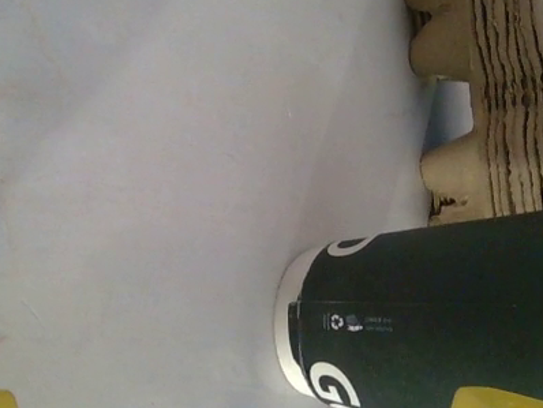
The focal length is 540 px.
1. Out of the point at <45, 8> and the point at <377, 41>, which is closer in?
The point at <45, 8> is closer to the camera.
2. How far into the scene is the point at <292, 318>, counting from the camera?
About 8in from the camera.
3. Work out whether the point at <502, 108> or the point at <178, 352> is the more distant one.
Farther: the point at <502, 108>
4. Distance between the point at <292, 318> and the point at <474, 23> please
Somewhere around 7in.
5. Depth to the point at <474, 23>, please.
Roughly 11in.
